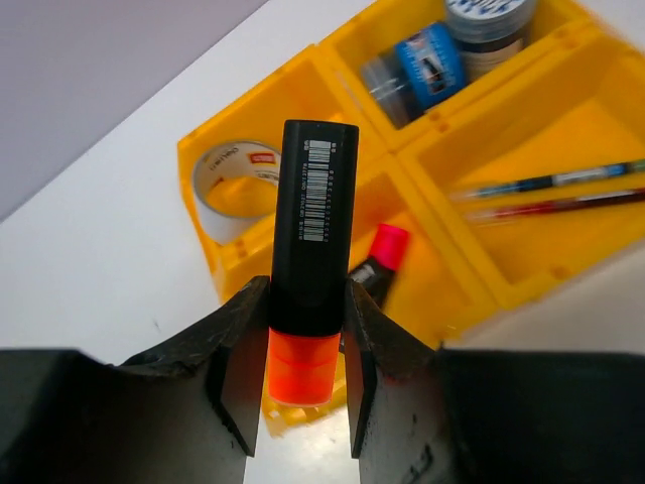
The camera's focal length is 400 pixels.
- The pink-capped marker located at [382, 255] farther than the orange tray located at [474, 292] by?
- 8.0 centimetres.
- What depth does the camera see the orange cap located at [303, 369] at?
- 13.3 centimetres.
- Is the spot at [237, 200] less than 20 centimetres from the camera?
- No.
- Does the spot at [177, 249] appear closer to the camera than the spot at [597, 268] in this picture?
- No.
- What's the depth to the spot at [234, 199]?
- 38.4 centimetres.
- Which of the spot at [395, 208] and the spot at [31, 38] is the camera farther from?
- The spot at [31, 38].
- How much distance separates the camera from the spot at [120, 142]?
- 47.4 centimetres.
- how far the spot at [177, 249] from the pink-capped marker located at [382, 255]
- 21.6 centimetres.
